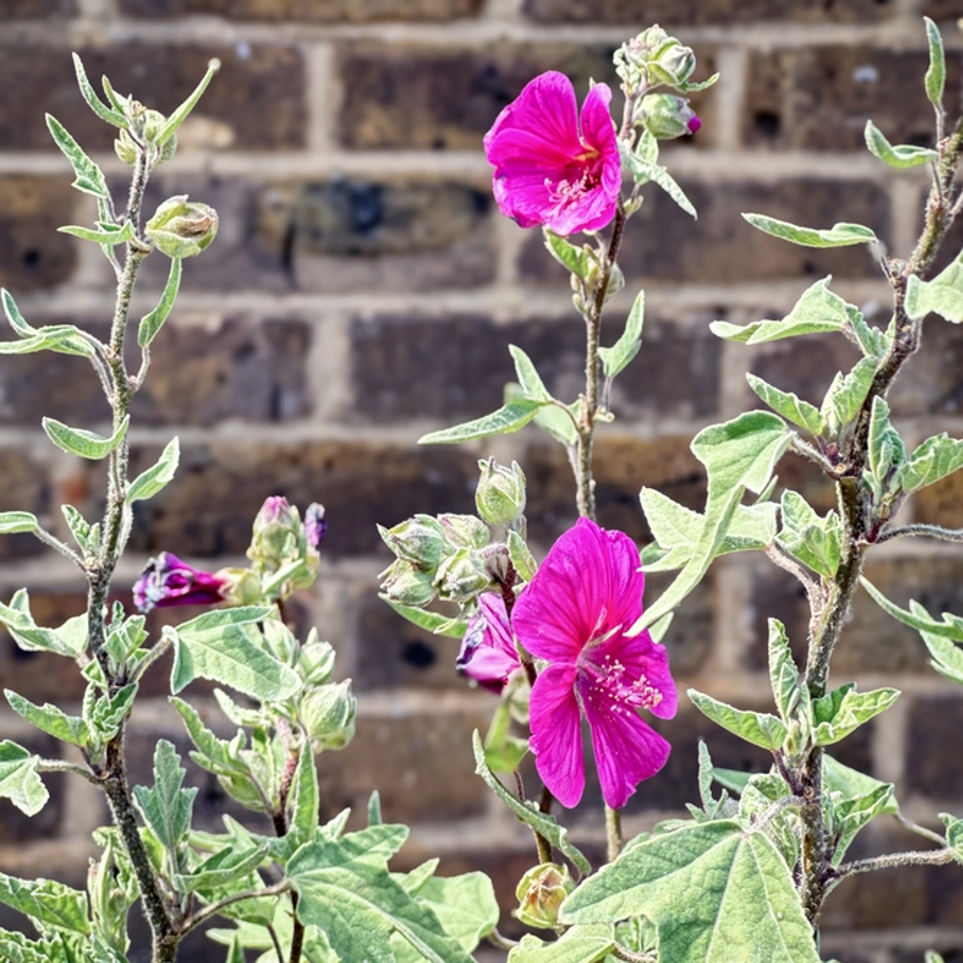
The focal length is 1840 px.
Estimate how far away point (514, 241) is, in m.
0.909
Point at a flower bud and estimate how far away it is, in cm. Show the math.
Position in the image: (182, 227)
Opposite edges: (146, 233), (217, 221)
Size in pixels = √((217 − 146)² + (233 − 221)²) = 72 px
Physical size ≈ 1.8 cm
Distance from the camera = focal length × physical size / size in pixels = 1840 × 1.8 / 72 = 46.0 cm
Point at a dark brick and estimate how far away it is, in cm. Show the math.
Position in the image: (462, 91)
Opposite edges: (344, 100), (711, 71)
Size in pixels = √((711 − 344)² + (100 − 71)²) = 368 px
Physical size ≈ 17.8 cm
Distance from the camera = focal length × physical size / size in pixels = 1840 × 17.8 / 368 = 89.0 cm
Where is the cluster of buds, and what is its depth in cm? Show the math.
Position in the image: (654, 72)
Opposite edges: (643, 31), (676, 136)
Size in pixels = √((676 − 643)² + (136 − 31)²) = 110 px
Physical size ≈ 3.2 cm
Distance from the camera = focal length × physical size / size in pixels = 1840 × 3.2 / 110 = 53.5 cm
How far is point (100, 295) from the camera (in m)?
0.903
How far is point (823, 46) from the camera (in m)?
0.897
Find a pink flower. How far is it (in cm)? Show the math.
Position in the image: (592, 666)
Opposite edges: (581, 519), (612, 807)
Size in pixels = √((612 − 581)² + (807 − 519)²) = 290 px
Physical size ≈ 7.7 cm
Distance from the camera = focal length × physical size / size in pixels = 1840 × 7.7 / 290 = 48.9 cm
